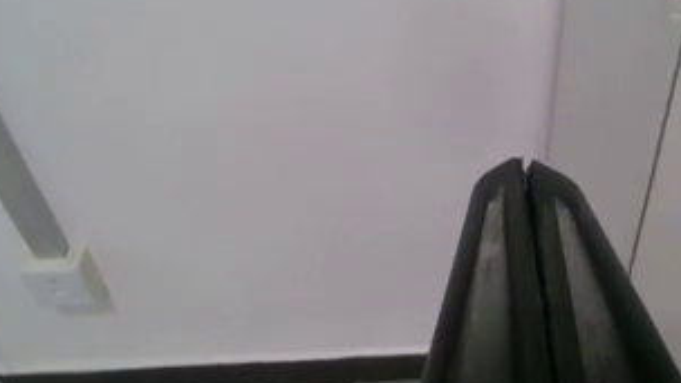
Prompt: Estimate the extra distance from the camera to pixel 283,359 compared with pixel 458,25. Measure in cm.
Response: 29.9 centimetres

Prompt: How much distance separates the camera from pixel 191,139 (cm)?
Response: 69.4 centimetres

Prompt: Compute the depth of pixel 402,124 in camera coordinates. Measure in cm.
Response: 67.1 centimetres

